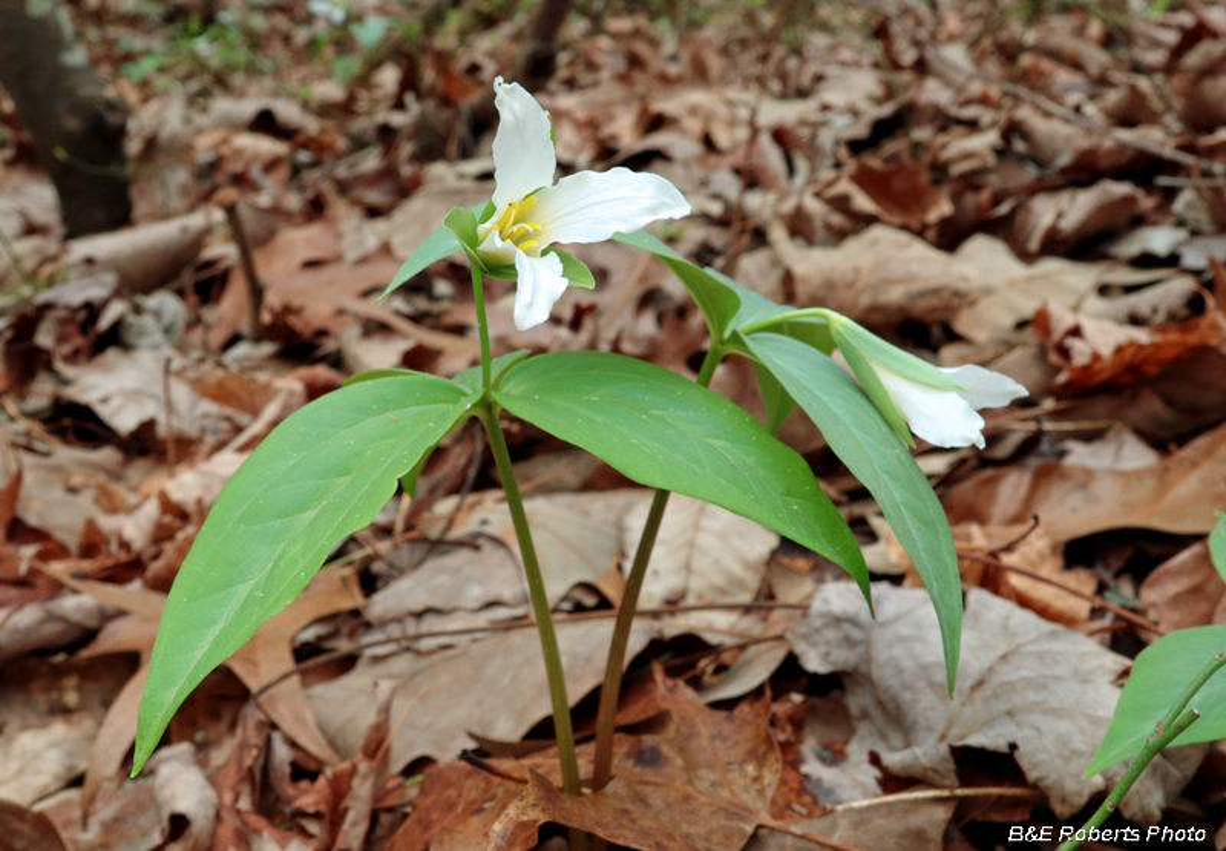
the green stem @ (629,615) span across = 0.4 centimeters
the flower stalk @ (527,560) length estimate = 13.8 centimeters
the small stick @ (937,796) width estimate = 0.3 centimeters
